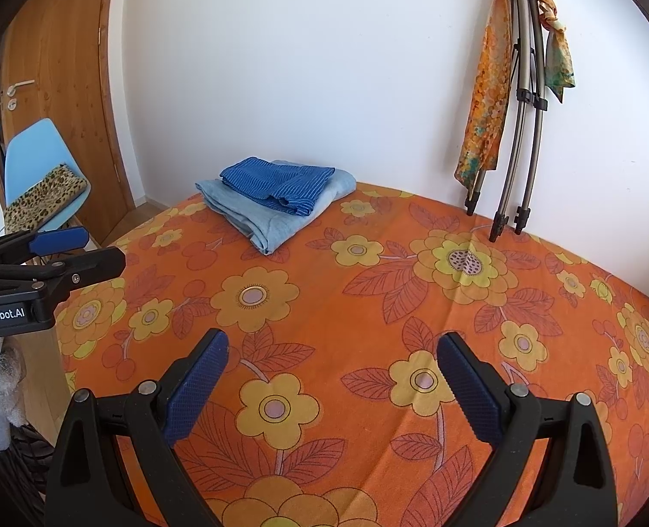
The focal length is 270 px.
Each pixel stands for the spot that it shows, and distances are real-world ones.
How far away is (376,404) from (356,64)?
56.7cm

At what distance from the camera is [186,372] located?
76mm

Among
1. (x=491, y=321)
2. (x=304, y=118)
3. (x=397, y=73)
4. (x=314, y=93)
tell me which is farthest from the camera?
(x=304, y=118)

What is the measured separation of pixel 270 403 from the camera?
20.2 centimetres

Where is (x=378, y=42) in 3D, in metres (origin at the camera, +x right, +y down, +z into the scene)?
(0.102, -0.425, 0.372)

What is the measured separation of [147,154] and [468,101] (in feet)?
5.050

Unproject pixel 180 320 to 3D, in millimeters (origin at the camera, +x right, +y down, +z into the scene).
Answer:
(-170, 68, 275)

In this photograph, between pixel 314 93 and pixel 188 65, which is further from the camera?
pixel 188 65

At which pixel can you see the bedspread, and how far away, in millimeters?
[373,288], 311 millimeters

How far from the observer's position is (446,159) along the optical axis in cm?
44.5

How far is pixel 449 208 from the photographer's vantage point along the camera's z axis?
477 millimetres

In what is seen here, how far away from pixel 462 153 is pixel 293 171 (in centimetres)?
31.1

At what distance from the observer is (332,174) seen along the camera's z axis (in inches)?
19.60

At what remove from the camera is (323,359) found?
0.238 meters

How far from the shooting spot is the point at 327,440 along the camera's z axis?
6.90 inches

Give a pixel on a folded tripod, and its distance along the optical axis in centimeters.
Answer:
(519, 129), 27.5 centimeters

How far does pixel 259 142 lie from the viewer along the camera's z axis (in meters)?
0.682

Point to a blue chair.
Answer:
(36, 159)

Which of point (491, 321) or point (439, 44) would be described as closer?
point (491, 321)

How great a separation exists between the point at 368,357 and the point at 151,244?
0.429m

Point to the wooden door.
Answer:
(62, 95)
